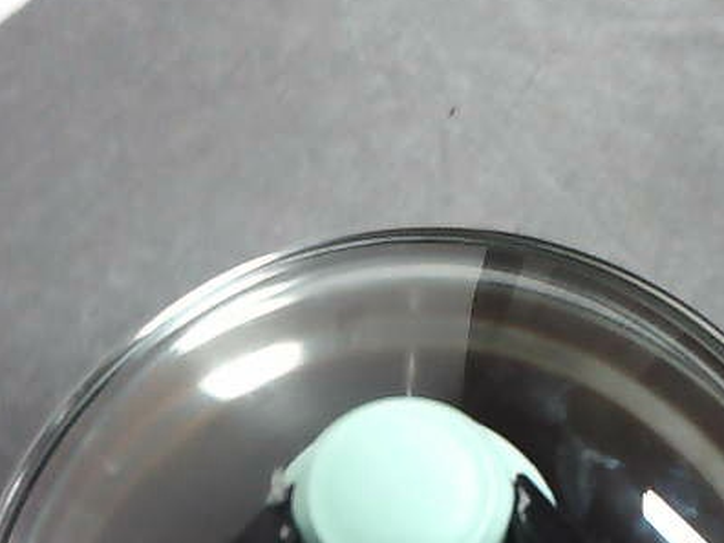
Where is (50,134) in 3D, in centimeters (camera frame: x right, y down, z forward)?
(-16.5, -7.3, 45.7)

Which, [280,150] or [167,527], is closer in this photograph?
[167,527]

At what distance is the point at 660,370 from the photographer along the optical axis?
167 millimetres

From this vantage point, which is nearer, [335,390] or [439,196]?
[335,390]

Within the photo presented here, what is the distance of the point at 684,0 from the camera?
0.496 metres

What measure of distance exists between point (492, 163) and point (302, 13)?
0.171 meters

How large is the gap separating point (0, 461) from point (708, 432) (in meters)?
0.274

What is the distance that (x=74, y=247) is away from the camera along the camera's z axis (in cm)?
40.3

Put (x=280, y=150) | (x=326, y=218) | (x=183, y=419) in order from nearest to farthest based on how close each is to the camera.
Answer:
(x=183, y=419) → (x=326, y=218) → (x=280, y=150)

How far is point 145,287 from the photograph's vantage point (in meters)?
0.383

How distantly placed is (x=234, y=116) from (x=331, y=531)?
37.9 cm

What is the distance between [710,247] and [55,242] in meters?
0.306

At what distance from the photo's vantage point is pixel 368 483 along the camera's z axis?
0.352 feet

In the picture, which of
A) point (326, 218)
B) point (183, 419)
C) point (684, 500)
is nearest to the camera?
point (684, 500)

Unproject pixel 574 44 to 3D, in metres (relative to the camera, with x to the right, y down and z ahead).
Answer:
(0.122, -0.130, 0.478)

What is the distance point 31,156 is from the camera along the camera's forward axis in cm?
44.6

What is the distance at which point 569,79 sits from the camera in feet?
1.504

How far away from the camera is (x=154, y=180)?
0.428 metres

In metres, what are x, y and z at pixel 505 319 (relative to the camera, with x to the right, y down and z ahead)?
(0.032, 0.011, 0.183)

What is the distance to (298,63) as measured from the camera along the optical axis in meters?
0.483

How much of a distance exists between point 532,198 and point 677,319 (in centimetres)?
23.9

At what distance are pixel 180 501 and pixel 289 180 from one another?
0.901ft

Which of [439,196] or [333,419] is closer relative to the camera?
[333,419]
